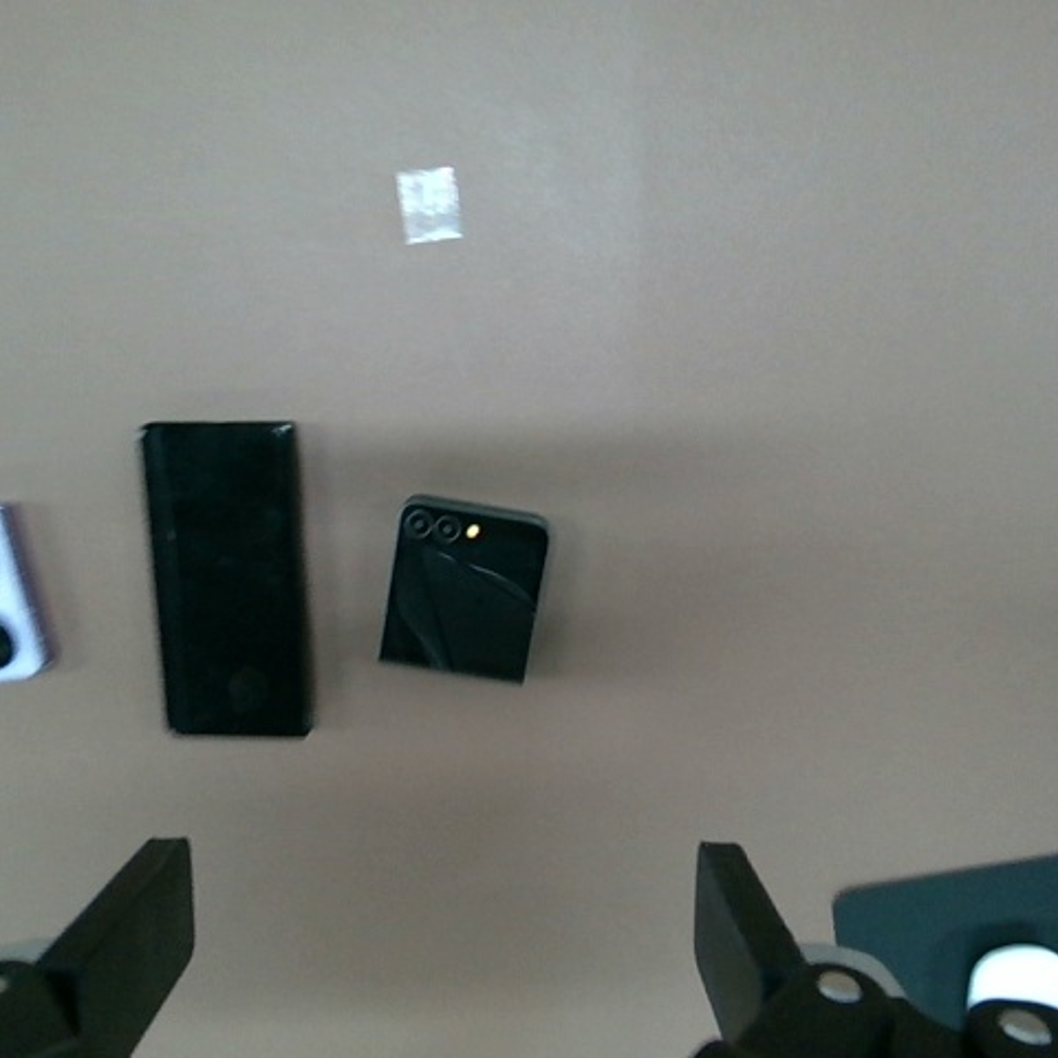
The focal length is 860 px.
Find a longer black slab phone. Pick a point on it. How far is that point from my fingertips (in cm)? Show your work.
Where the fingertips would meet: at (447, 861), depth: about 16.4 cm
Longer black slab phone: at (221, 479), depth: about 39.5 cm
Ahead = object depth - fingertip depth = 39.5 - 16.4 = 23.1 cm
Right of the fingertips: about -11.9 cm
Down from the fingertips: about -9.0 cm
Total distance = sqrt(ahead^2 + right^2 + down^2) = sqrt(23.1^2 + (-11.9)^2 + (-9.0)^2) = 27.5 cm
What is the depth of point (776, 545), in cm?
41.4
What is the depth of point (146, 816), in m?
0.451
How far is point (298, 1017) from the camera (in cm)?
48.4
